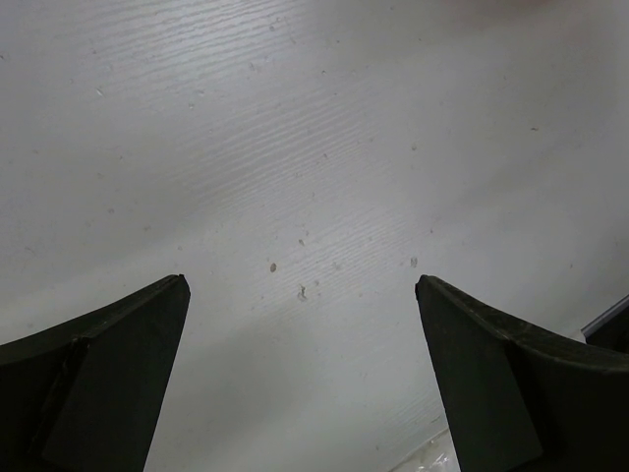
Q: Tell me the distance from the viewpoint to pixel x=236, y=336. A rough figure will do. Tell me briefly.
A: 10 inches.
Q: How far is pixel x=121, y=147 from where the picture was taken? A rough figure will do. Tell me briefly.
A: Around 8 inches.
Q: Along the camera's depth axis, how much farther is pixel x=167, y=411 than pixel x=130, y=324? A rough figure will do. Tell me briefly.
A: Close to 5 inches.
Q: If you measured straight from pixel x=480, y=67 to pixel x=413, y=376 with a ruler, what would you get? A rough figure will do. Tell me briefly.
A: About 9 inches.
